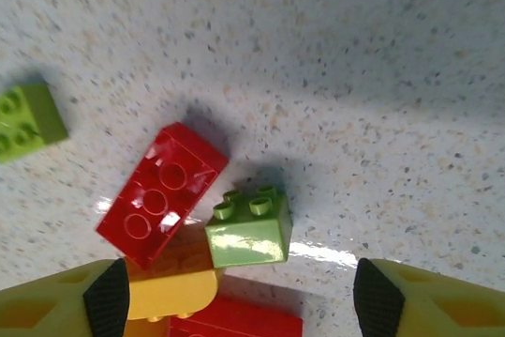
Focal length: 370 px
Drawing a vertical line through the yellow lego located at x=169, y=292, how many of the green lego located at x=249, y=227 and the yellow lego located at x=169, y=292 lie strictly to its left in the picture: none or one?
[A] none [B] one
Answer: A
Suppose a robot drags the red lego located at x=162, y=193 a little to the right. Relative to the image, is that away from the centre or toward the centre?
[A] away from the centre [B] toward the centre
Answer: B
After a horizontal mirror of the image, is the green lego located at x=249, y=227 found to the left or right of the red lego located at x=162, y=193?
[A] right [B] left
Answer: B
